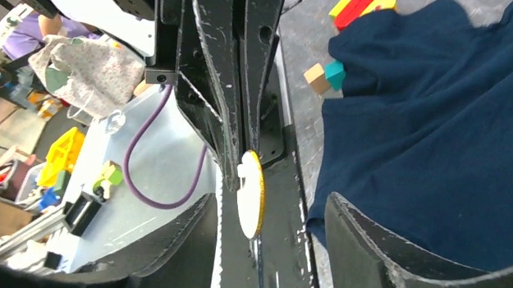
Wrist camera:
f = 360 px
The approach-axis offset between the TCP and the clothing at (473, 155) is 11.3 centimeters.
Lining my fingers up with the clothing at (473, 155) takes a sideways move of 17.3 centimeters right.
